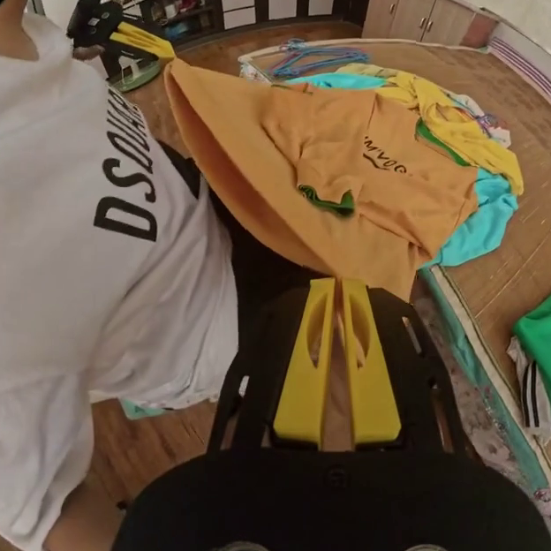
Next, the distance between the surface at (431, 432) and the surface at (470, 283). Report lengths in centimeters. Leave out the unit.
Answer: 54.8
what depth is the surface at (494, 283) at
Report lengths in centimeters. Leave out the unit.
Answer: 42.8
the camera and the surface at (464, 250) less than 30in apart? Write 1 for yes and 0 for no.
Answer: 1
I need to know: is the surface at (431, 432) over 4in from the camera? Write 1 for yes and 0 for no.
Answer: 0
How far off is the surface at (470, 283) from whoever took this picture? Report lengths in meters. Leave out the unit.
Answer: 0.434
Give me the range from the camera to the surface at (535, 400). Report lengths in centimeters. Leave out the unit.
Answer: 29.0
